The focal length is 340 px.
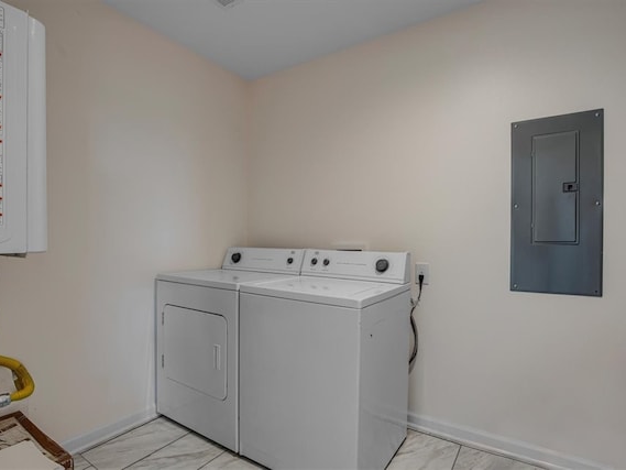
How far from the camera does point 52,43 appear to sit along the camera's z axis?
66.5 inches

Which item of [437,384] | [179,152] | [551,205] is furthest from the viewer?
[179,152]

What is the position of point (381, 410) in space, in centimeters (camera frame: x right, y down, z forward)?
(31, 80, 155)

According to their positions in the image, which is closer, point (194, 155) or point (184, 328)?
point (184, 328)

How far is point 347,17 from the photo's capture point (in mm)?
1928

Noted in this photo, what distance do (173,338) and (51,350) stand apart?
556 millimetres

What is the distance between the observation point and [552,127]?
1.59 meters

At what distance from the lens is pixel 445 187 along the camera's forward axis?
6.19ft

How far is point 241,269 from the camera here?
2.44 metres

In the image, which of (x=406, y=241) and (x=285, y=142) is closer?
(x=406, y=241)

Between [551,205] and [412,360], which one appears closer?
[551,205]

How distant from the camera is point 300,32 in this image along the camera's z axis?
2.09 metres

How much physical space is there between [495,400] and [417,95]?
68.2 inches

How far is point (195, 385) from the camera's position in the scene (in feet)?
6.26

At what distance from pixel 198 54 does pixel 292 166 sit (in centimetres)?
97

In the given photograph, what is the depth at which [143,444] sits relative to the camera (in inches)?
72.6

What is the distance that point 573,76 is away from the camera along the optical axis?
5.10 feet

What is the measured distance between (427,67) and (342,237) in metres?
1.13

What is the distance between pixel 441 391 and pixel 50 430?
199cm

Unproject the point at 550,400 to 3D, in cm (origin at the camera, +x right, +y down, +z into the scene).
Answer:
(115, 80, 160)

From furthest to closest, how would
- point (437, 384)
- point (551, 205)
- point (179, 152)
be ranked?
1. point (179, 152)
2. point (437, 384)
3. point (551, 205)

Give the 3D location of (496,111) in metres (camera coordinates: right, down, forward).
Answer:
(0.96, -0.64, 1.74)

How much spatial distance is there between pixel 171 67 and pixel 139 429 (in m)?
2.18
